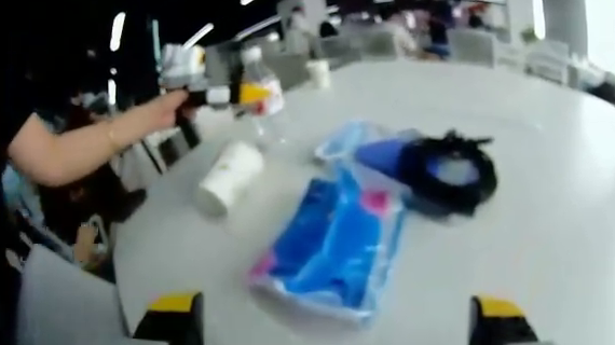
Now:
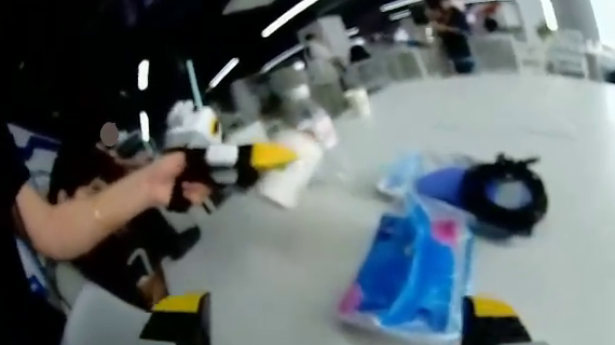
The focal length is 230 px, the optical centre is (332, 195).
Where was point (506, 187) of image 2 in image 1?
[452, 163]
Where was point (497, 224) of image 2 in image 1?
[436, 201]
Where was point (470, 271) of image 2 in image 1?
[398, 245]
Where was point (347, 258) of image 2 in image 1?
[273, 221]
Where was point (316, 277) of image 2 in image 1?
[240, 239]
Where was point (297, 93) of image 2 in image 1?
[248, 54]
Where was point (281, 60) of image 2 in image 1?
[256, 30]
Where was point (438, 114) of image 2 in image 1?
[397, 92]
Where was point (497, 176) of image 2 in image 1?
[444, 152]
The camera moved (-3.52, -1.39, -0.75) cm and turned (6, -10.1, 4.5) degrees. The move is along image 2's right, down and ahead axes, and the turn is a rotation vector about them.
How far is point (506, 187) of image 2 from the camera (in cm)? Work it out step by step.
In image 1: (452, 163)
Lens distortion: too large to triangulate
Depth by eye ≈ 21.7 cm
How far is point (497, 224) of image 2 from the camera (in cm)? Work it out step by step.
In image 1: (436, 201)
Lens distortion: too large to triangulate
Depth by eye ≈ 17.7 cm
